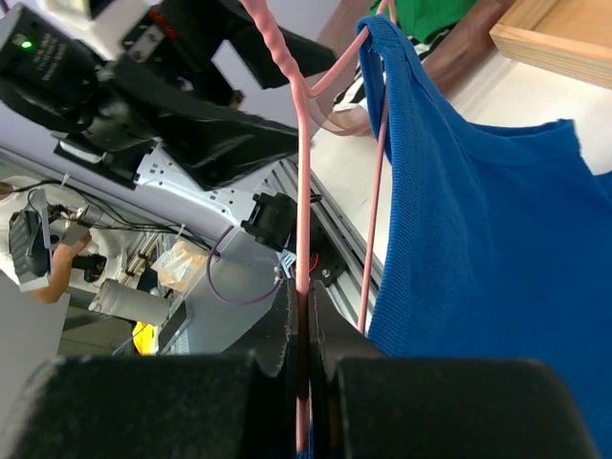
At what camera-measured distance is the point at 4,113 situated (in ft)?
2.179

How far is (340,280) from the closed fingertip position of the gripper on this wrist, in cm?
47.1

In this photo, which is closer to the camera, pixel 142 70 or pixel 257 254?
pixel 142 70

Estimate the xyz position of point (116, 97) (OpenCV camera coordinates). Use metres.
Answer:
(-0.114, -0.080, 0.218)

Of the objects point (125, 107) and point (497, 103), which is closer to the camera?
point (125, 107)

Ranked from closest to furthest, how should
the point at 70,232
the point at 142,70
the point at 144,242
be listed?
the point at 142,70 < the point at 70,232 < the point at 144,242

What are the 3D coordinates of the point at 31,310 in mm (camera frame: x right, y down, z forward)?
(-1670, 460, 2217)

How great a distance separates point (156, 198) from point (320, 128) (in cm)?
40.8

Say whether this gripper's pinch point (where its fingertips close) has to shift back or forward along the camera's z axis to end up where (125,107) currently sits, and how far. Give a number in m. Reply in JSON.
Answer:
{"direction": "forward", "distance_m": 0.071}

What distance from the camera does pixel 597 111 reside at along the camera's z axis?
0.427m

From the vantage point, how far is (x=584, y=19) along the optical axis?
0.479m

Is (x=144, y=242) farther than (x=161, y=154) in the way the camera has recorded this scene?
Yes

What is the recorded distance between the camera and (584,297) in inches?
13.45

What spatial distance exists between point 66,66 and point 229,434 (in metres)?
0.296

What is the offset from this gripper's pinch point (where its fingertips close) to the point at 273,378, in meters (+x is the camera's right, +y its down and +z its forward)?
(-0.002, -0.003, -0.107)

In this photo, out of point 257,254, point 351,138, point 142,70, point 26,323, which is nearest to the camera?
point 142,70

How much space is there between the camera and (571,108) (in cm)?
45.1

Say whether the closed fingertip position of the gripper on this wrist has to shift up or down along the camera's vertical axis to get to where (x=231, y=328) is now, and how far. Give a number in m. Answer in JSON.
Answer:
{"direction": "down", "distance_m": 0.180}

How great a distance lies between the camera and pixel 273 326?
0.091 m

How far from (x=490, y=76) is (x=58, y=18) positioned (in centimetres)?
55.2

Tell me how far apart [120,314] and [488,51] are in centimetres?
100.7

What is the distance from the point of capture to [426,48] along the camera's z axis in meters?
0.559

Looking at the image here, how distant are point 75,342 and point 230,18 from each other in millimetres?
3370

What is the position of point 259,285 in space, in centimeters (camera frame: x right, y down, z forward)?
(-10.4, 10.7, 77.5)

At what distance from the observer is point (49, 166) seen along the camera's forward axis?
741mm

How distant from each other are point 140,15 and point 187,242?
0.767 meters

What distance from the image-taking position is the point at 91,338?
3042mm
